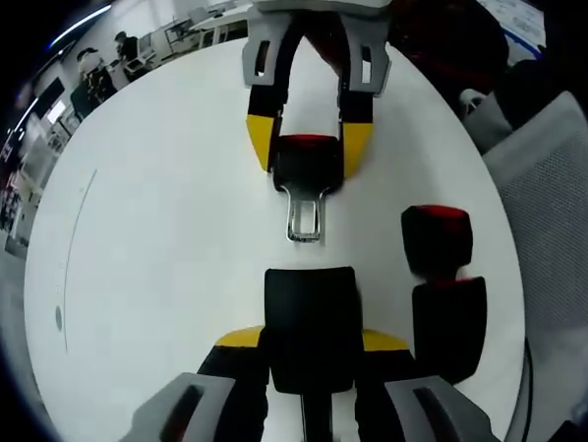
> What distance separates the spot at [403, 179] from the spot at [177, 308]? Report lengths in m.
0.221
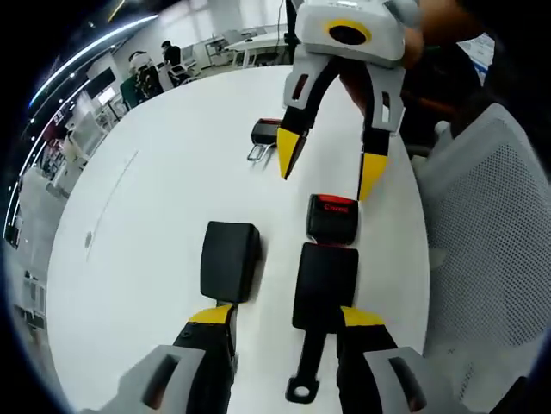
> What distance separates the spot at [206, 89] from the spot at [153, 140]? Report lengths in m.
0.247
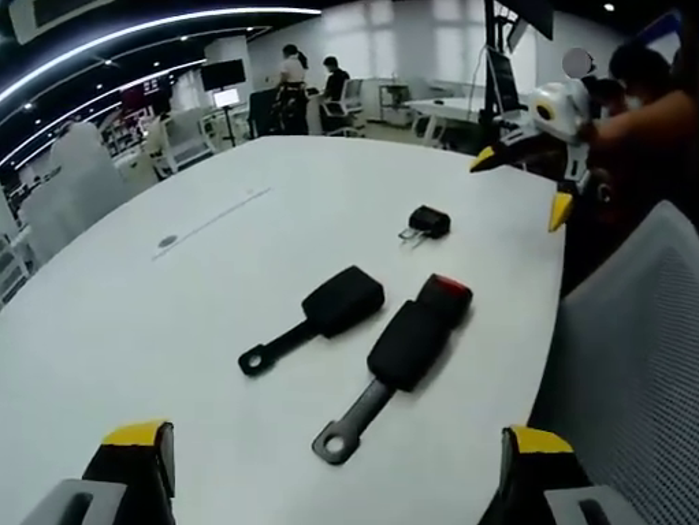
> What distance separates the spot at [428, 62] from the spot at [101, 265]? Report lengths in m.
4.645
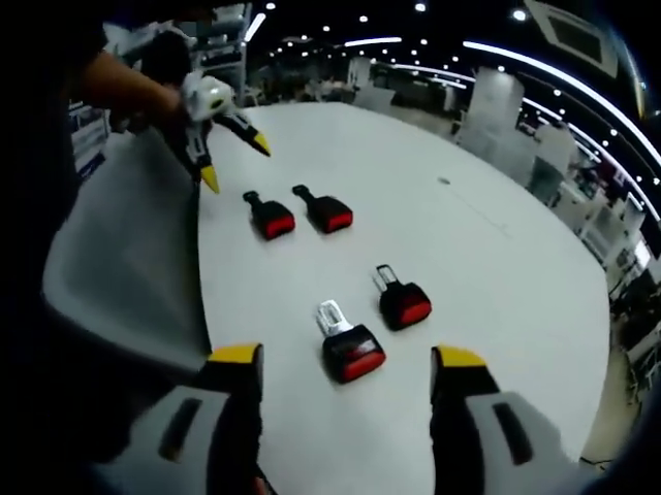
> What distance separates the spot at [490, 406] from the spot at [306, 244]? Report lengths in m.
0.287
